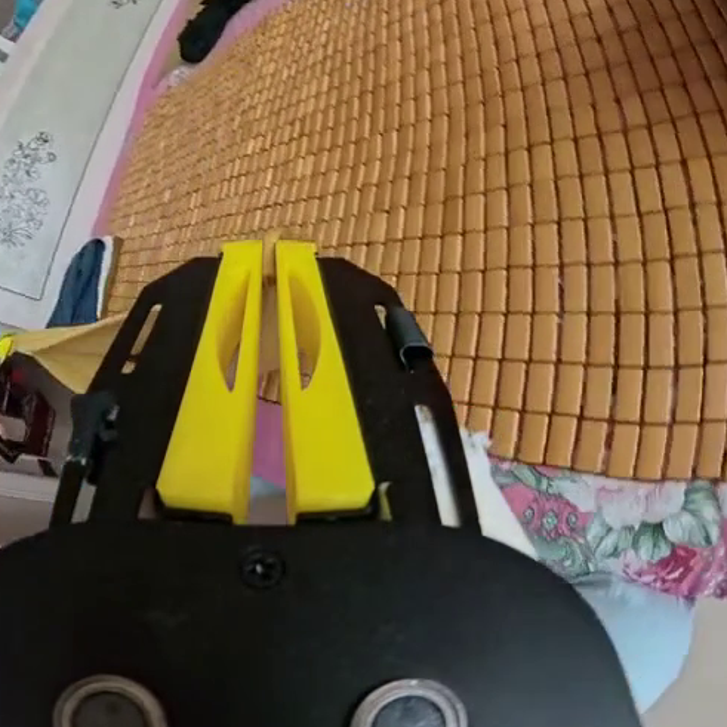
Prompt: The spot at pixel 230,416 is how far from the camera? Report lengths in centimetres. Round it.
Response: Approx. 7 cm.

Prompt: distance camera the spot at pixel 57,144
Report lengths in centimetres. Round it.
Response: Approx. 90 cm.

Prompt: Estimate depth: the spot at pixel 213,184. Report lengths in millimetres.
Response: Approx. 643 mm.

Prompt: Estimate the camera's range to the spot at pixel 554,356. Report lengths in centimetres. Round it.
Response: Approx. 31 cm.

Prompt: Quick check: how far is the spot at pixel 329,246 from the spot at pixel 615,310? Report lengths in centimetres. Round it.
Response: Approx. 30 cm.

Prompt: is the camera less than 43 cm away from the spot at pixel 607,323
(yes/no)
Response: Yes.

